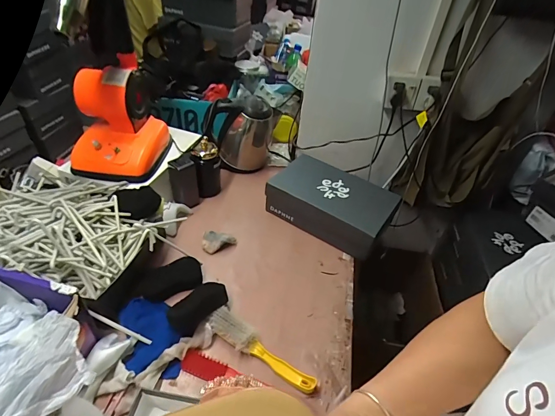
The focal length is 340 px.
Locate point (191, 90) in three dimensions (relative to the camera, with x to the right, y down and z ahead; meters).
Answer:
(-0.261, -0.361, 1.040)

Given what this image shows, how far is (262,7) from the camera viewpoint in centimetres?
185.2

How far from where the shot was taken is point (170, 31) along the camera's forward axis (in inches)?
44.48

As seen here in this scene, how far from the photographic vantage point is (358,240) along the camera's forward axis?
782 mm

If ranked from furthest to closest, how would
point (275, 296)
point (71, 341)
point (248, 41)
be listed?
point (248, 41) → point (275, 296) → point (71, 341)

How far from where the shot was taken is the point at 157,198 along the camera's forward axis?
2.389ft

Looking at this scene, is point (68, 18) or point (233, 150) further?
point (233, 150)

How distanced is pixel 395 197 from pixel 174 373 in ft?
2.050

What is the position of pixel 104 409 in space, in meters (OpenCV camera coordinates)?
(-0.271, 0.315, 0.532)

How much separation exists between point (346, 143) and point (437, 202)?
1.115 ft

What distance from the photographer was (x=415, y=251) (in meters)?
1.244

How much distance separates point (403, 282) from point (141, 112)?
1132 mm

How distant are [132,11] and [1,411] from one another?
158.1 cm

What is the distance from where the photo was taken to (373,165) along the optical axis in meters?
1.062

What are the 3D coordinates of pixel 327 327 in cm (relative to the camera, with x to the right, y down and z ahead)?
(9.8, 23.6, 66.9)

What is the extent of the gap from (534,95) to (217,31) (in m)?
0.929

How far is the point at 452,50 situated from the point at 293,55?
533 millimetres

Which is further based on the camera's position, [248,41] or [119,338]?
[248,41]

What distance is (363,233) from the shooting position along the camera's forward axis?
75.9 cm

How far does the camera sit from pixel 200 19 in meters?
1.126

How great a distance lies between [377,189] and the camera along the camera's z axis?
33.74 inches

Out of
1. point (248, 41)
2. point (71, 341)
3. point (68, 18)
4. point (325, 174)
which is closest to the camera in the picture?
point (71, 341)

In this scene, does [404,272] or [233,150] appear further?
[404,272]
